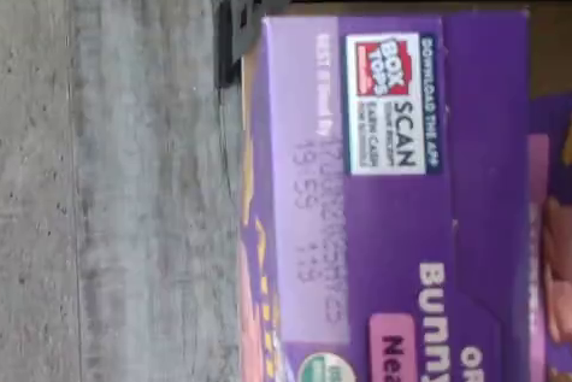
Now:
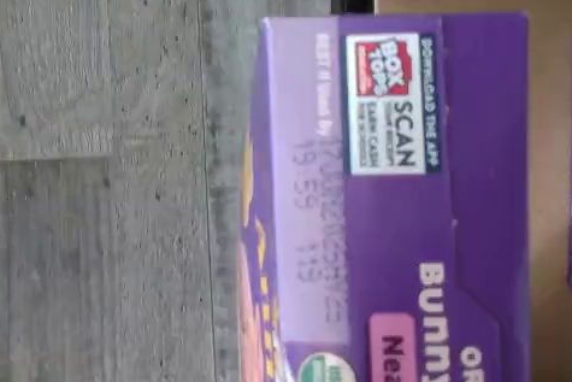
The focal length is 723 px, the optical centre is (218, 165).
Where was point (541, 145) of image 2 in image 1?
hidden
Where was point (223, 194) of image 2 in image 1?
[96, 276]
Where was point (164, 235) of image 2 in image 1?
[28, 323]
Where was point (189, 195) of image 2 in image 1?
[57, 279]
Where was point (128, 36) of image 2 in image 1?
out of view
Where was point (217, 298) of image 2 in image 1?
out of view
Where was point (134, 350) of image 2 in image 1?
out of view
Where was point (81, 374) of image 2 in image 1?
out of view
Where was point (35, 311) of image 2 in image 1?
out of view
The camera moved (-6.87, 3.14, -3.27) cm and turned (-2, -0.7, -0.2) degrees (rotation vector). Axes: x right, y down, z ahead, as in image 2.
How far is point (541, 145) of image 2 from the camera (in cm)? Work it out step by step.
Same point in image 1: hidden, so can't triangulate
Estimated depth ≈ 40.0 cm
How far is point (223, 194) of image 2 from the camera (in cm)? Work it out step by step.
Same point in image 1: (96, 276)
Lens distortion: small
With the camera's turn undone = (96, 276) rotated by (2, 0.7, 0.2) degrees = (105, 250)
Parallax in x = 105 - 223 = -118 px
Pixels from centre = 105 - 218 = -113 px
Depth = (focal length * move right - pixels from centre * move ahead) / parallax = (723 * (-6.87) - (-113) * (-3.27)) / (-118) = (-4967.01 - 369.51) / (-118) = -5336.52 / (-118) = 45.2 cm
